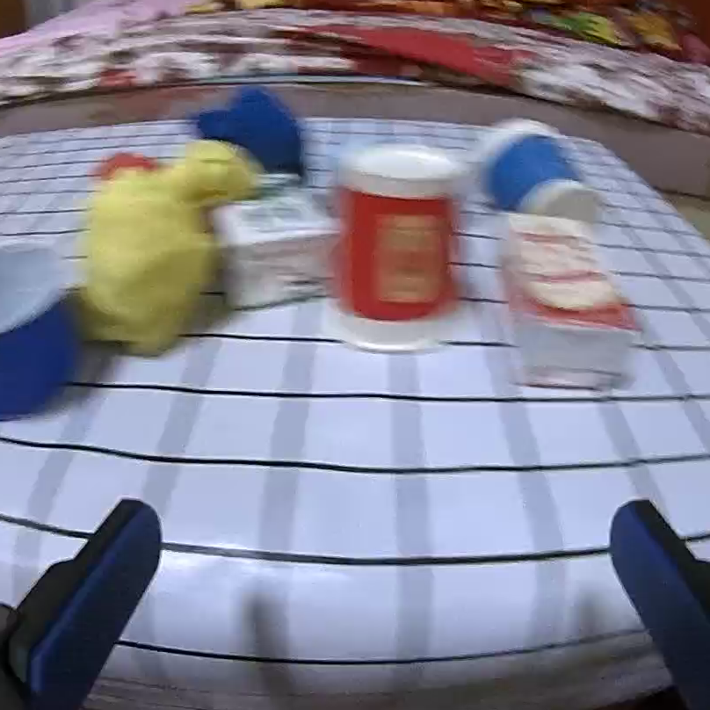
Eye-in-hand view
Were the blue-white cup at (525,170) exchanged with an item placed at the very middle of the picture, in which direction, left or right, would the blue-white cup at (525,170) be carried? Left.
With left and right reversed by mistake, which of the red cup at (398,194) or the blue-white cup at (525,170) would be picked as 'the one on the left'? The blue-white cup.
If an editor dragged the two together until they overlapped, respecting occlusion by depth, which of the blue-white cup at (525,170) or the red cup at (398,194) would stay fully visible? The red cup.
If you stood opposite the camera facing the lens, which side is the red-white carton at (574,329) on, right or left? Left.
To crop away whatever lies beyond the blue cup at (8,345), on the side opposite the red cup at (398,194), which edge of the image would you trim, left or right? Left.
